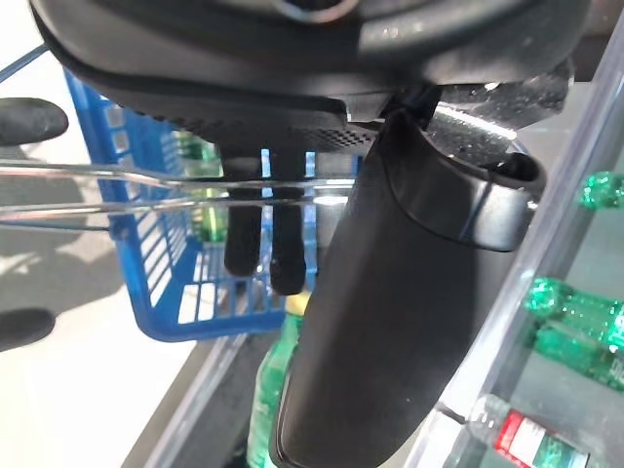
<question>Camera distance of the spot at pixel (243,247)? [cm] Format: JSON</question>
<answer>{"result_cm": 14.1}</answer>
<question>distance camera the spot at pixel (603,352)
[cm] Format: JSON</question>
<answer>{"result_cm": 51.4}</answer>
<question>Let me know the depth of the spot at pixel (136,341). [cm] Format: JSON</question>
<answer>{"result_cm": 63.7}</answer>
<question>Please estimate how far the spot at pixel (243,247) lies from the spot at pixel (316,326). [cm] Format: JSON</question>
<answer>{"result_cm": 5.6}</answer>
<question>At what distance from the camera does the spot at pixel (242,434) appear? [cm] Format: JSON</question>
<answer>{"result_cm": 74.7}</answer>
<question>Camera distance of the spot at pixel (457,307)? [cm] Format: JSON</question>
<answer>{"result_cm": 8.5}</answer>
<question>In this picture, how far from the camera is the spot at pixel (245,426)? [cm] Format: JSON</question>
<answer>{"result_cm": 74.5}</answer>
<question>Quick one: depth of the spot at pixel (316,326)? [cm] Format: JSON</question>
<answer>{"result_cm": 10.2}</answer>
